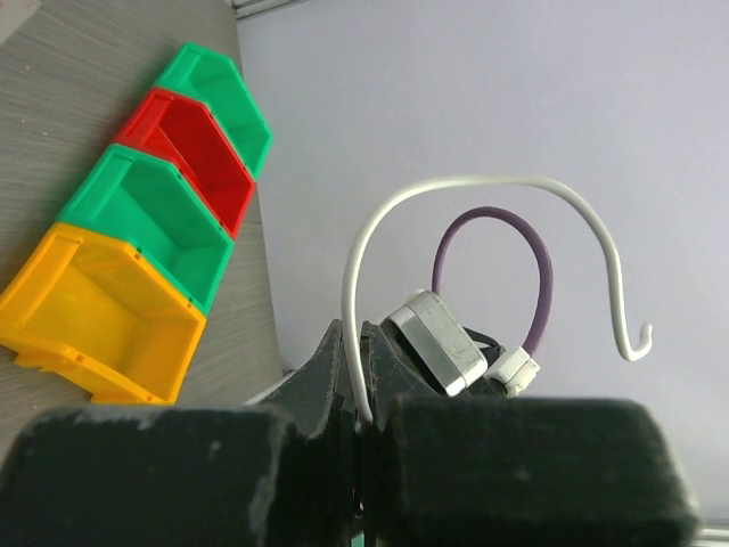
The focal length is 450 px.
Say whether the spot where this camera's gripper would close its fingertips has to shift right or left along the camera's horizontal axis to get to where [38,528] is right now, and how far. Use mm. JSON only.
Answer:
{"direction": "left", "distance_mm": 18}

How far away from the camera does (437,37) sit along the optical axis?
78.1cm

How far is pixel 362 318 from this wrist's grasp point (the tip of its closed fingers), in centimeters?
70.1

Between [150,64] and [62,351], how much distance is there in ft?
1.404

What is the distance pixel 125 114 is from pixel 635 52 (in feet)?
2.475

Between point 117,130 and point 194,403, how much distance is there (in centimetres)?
36.6

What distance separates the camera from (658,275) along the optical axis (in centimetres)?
70.7

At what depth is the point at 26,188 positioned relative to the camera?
16.67 inches

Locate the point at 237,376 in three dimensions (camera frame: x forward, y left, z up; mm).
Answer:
(715, 205, -161)

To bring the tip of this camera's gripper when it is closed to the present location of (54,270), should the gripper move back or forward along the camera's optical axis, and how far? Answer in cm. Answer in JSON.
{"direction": "forward", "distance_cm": 24.4}

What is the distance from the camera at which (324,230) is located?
0.859 meters

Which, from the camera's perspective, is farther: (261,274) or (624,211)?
(261,274)

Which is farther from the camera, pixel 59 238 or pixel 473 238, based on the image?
pixel 473 238

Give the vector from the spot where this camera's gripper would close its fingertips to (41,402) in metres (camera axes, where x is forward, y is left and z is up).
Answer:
(0.264, 0.300, -0.100)

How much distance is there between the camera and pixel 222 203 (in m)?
0.655

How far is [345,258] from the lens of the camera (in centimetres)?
85.1

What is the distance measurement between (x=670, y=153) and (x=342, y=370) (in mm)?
794

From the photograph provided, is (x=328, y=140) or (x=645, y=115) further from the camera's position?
(x=328, y=140)

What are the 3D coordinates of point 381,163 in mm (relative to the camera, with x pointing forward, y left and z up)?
(822, -28, 206)

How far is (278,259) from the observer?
2.911 ft

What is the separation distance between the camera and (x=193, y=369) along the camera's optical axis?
24.31 inches

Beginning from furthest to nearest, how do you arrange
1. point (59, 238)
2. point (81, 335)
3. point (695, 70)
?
point (695, 70) > point (81, 335) > point (59, 238)

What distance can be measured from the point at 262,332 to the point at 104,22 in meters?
0.505

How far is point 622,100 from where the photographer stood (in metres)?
0.708

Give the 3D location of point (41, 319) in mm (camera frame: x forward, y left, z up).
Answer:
(419, 307, -41)

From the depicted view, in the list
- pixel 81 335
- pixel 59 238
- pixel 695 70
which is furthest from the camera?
pixel 695 70

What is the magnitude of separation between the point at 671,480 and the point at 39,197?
0.535m
